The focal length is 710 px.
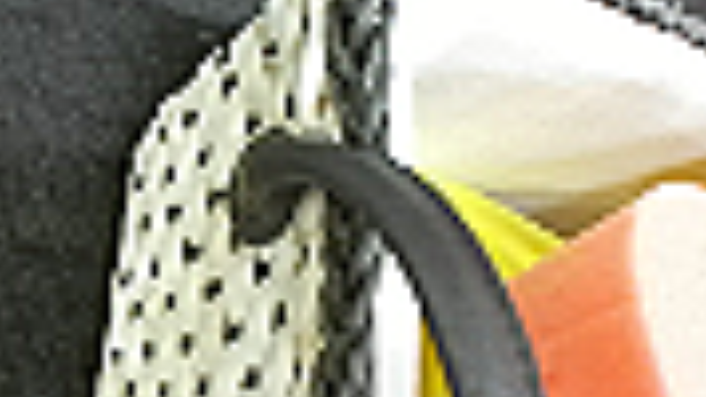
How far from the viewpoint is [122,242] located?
11.46 inches

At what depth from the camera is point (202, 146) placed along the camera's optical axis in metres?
0.253

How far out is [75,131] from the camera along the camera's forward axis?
12.17 inches

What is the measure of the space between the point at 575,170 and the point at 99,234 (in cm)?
21.0

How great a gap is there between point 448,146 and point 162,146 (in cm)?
11.8

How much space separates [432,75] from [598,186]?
4.30 inches

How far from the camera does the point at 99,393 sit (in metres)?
0.276

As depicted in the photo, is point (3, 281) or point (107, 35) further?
point (107, 35)

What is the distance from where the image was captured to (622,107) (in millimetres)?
288

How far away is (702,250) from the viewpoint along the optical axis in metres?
0.159

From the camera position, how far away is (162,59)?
0.339 m

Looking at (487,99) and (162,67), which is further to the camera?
(162,67)

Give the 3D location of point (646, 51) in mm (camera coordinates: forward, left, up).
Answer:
(265, -106, 53)

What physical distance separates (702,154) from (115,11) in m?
0.268

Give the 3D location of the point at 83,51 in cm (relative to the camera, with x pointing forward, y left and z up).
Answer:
(31.9, 12.1, 6.6)

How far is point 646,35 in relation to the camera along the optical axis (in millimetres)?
258

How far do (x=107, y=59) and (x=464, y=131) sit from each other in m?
0.164

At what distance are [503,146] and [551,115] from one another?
2.5 centimetres

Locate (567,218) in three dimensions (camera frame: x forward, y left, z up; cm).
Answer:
(34.9, -10.3, -1.0)

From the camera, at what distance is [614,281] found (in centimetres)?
14.5
